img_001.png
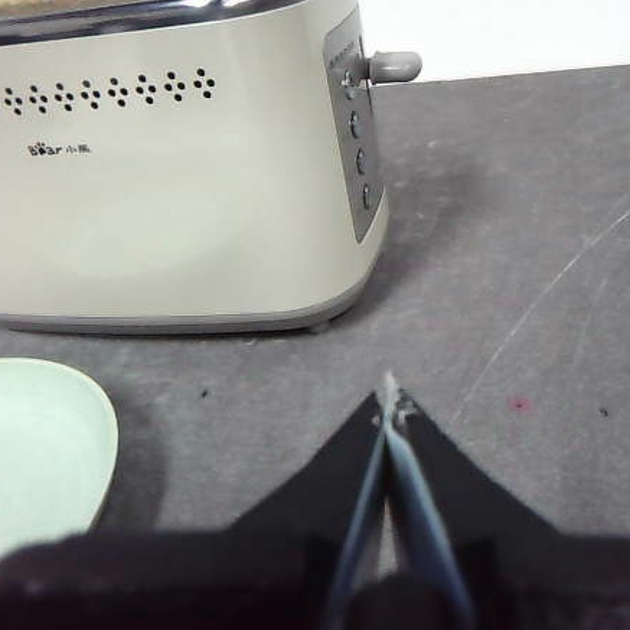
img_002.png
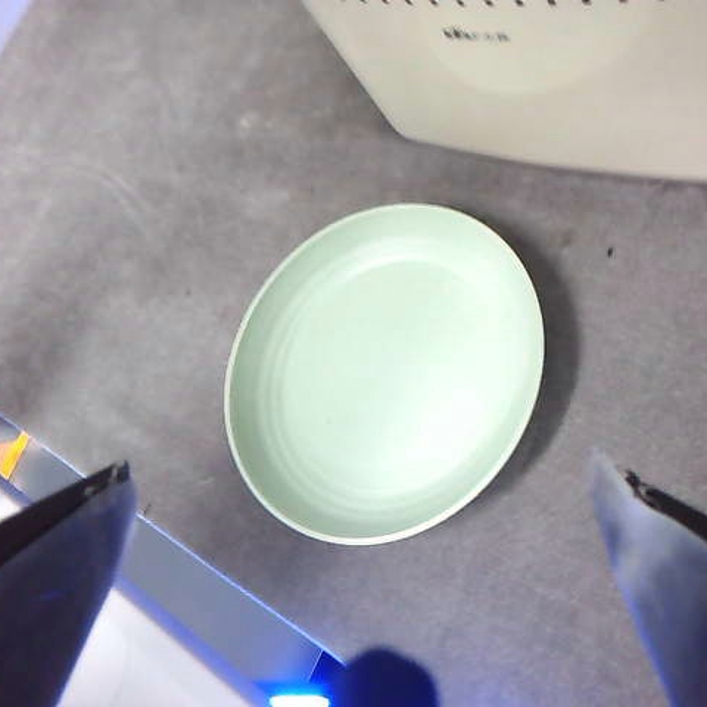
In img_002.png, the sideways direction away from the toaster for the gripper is left.
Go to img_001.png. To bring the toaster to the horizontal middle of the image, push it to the right.
